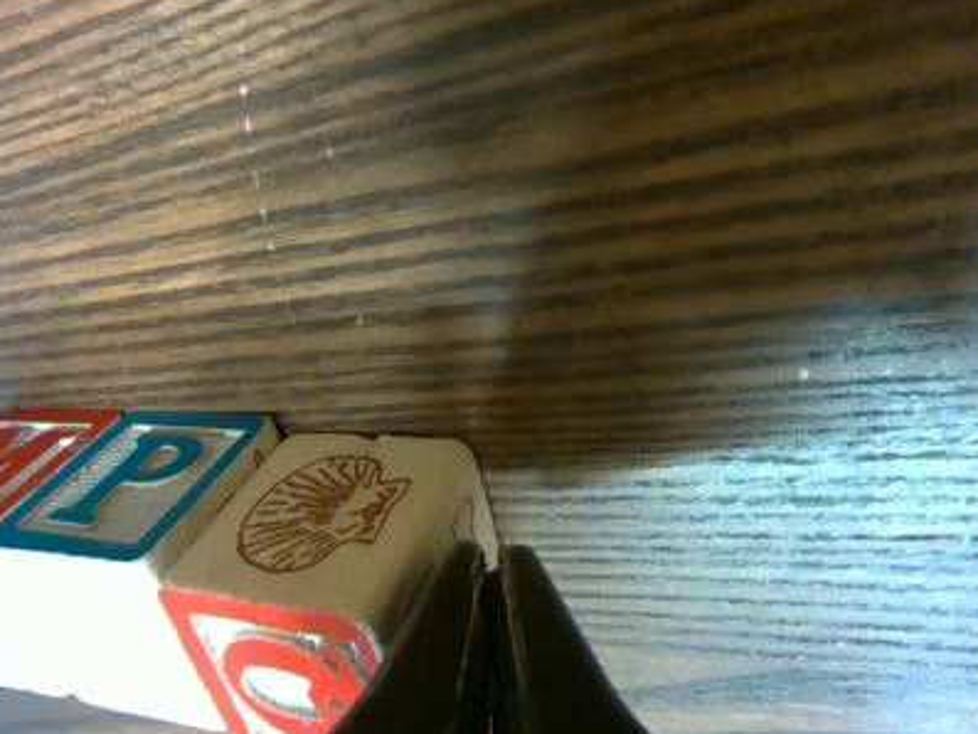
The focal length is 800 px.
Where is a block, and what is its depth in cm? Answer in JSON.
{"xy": [291, 584], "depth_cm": 8.8}
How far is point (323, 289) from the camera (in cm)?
10.2
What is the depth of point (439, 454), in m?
0.105
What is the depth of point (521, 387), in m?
0.099
